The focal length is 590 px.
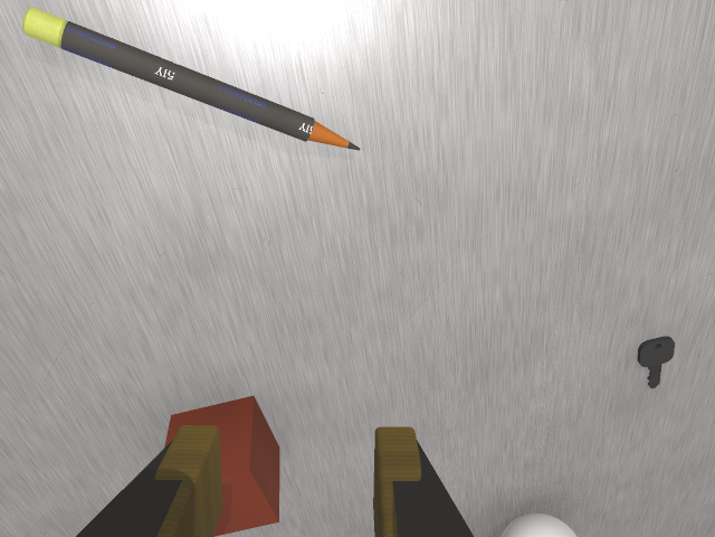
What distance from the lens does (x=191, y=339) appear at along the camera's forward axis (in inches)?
12.05

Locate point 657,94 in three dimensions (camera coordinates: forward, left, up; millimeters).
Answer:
(252, -129, 74)

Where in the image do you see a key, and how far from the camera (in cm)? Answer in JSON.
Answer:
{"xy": [655, 357], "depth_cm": 34.4}

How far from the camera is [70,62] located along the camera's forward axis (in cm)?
22.1

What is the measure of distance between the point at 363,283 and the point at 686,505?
340mm

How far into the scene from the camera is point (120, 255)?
0.273 m

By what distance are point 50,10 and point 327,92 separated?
0.104 m

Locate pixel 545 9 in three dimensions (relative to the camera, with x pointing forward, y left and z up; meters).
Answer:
(0.227, -0.073, 0.100)

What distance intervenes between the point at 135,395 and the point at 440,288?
0.178 m

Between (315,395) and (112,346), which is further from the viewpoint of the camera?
(315,395)

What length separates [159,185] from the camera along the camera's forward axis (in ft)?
0.833

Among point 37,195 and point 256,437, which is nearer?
point 37,195

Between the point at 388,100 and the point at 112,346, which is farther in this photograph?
the point at 112,346

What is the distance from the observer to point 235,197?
0.261 m

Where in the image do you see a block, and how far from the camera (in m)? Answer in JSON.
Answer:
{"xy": [241, 462], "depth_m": 0.299}

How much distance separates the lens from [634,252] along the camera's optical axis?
11.85 inches

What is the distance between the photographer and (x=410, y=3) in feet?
0.725

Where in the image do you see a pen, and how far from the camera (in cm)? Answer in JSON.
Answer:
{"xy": [175, 77], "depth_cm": 21.9}

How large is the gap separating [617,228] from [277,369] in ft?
0.628

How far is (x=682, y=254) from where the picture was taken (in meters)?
0.305
